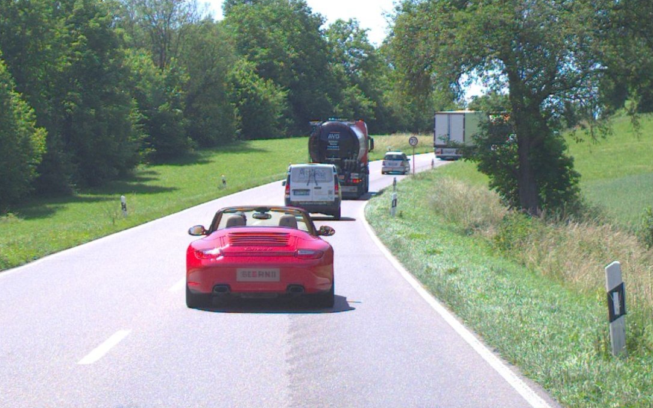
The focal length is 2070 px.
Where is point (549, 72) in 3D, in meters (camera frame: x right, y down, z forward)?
(6.58, -3.88, 61.09)

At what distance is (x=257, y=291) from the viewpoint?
24.1 meters

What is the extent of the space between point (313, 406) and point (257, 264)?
9.49 metres

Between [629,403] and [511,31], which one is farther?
[511,31]

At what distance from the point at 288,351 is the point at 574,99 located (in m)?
44.7

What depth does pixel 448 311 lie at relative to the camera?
25047 millimetres

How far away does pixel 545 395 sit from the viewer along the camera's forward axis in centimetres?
1560

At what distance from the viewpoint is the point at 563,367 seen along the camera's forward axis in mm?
16668

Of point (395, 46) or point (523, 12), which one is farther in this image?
point (395, 46)

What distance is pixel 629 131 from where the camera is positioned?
62.1m

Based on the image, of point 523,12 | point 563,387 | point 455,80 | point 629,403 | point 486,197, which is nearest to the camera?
point 629,403

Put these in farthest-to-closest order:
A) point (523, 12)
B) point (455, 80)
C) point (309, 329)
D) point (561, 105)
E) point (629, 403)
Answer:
point (455, 80) > point (561, 105) > point (523, 12) > point (309, 329) > point (629, 403)

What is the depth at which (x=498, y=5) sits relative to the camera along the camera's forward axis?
2425 inches

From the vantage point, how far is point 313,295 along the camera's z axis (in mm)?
24458

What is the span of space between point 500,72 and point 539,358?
49.0 metres

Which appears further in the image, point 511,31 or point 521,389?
point 511,31

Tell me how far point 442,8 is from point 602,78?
8404mm

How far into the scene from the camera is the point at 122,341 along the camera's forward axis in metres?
20.3

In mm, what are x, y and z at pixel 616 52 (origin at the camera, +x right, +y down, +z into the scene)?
(8705, -4536, 62153)

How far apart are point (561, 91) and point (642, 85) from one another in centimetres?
380

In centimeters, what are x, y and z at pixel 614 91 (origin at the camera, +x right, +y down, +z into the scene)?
(876, -339, 6292)

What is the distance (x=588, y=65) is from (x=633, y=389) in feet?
161

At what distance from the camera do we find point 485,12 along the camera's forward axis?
61.9 meters
